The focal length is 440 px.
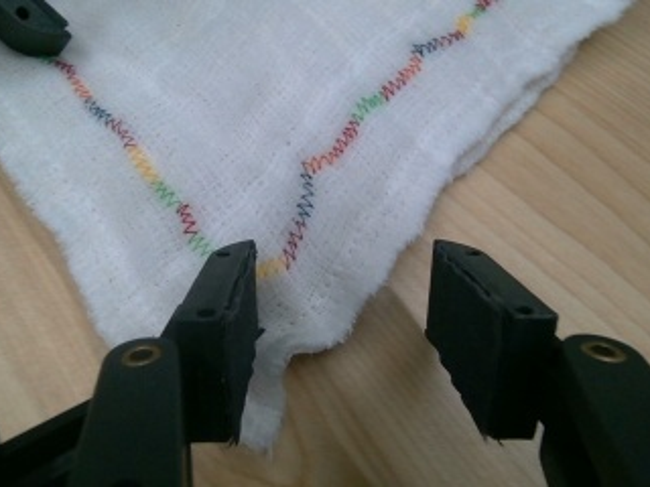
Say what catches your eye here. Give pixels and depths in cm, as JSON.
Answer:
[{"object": "cloth", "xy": [283, 104], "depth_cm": 11.9}]

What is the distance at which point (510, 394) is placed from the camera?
0.070 m

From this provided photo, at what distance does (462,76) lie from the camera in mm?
146

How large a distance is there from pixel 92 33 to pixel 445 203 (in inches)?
4.48

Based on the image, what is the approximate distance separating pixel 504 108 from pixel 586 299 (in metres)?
0.064

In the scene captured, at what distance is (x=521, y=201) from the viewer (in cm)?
13.3

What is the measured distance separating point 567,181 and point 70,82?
0.146 meters

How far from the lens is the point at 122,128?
0.109 metres

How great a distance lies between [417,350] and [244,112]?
0.250ft

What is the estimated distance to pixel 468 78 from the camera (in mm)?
146

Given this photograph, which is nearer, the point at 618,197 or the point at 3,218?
the point at 3,218

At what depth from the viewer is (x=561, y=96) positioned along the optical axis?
15.2 centimetres

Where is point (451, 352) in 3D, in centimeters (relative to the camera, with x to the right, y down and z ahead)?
(2.4, 2.0, 8.4)

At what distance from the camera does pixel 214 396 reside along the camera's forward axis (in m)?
0.066

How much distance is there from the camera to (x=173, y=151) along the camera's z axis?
0.352 feet

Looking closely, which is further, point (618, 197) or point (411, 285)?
point (618, 197)

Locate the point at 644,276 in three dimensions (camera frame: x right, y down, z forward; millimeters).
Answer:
(89, 9, 126)

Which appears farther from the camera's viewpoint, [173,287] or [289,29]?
[289,29]
